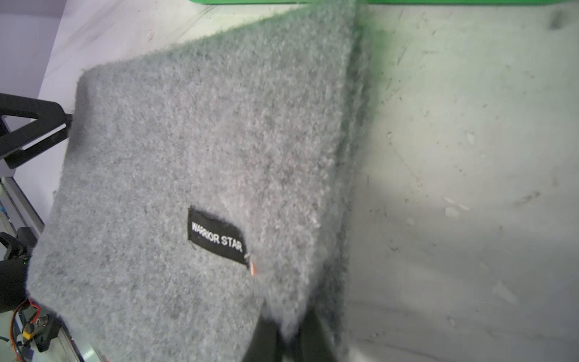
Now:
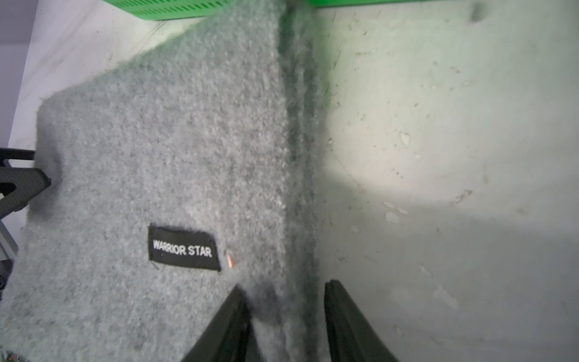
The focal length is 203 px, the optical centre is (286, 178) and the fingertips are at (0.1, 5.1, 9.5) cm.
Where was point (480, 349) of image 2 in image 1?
[539, 344]
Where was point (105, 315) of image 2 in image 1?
[142, 283]
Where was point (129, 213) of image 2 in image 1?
[172, 191]
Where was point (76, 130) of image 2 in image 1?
[123, 105]
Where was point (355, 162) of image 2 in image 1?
[416, 157]
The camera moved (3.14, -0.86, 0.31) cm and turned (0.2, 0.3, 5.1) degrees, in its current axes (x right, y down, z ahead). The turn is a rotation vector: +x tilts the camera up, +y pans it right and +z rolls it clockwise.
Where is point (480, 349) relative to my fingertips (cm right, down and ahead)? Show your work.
Match in image 1: (539, 344)
Lens distortion: small
With the camera's turn undone = (539, 344) rotated by (-0.2, -0.3, -5.1) degrees = (551, 321)
Disparity in x = 551 - 480 = 71 px
Pixels from centre = 551 - 286 = 265 px
Depth = (focal length * move right - pixels from centre * move ahead) / disparity = (203 * 3.14 - 265 * 0.31) / 71 = (637.42 - 82.15) / 71 = 555.27 / 71 = 7.8 cm
Right of the camera: about 7.5 cm
Down from the camera: about 6.1 cm
From the fingertips = (right, down, depth) - fingertips = (7.5, 6.1, 7.8) - (0.1, 5.1, 9.5) = (7.4, 1.0, -1.7) cm
Would the fingertips close on that exact spot? no
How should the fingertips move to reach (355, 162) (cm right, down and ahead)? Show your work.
Match in image 1: (416, 157)
Lens distortion: small
With the camera's turn undone = (416, 157) rotated by (-0.2, -0.3, -5.1) degrees = (412, 146)
Disparity in x = 412 - 355 = 57 px
Pixels from centre = 412 - 286 = 126 px
Depth = (focal length * move right - pixels from centre * move ahead) / disparity = (203 * 3.14 - 126 * 0.31) / 57 = (637.42 - 39.06) / 57 = 598.36 / 57 = 10.5 cm
Right of the camera = (x - centre x) * depth / focal length = (355 - 286) * 10.5 / 203 = 3.6 cm
Down from the camera = (y - centre y) * depth / focal length = (162 - 178) * 10.5 / 203 = -0.8 cm
From the fingertips = (right, down, depth) - fingertips = (3.6, -0.8, 10.5) - (0.1, 5.1, 9.5) = (3.5, -5.9, 1.0) cm
Would the fingertips close on that exact spot? no
